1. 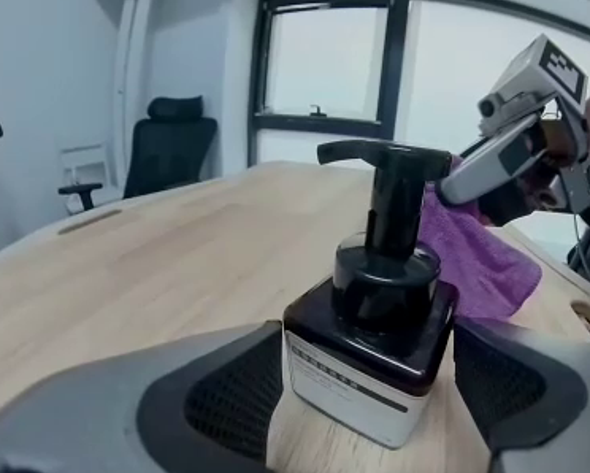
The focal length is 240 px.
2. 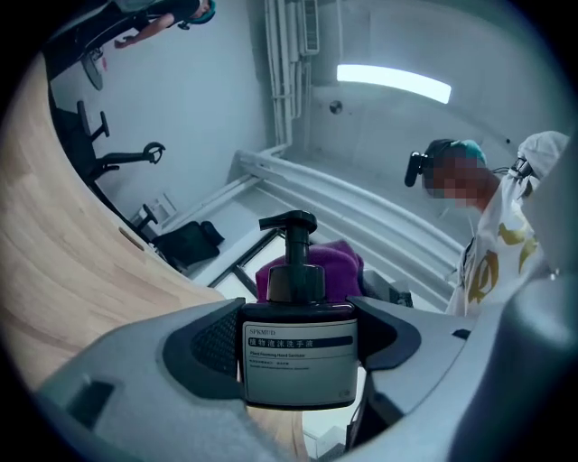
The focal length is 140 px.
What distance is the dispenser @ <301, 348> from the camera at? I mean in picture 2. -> 71 millimeters
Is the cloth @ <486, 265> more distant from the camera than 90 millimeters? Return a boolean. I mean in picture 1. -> true
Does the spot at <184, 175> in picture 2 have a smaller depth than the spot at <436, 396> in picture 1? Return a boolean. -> false
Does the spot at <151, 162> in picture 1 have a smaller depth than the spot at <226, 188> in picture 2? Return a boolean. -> true
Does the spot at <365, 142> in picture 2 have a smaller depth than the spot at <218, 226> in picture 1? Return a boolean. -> false
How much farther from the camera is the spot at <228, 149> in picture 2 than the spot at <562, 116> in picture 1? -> 1693 millimeters
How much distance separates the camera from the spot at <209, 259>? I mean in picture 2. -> 1327 millimeters
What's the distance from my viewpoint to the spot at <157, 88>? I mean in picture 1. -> 1462 millimeters
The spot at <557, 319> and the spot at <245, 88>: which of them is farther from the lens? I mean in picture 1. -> the spot at <245, 88>
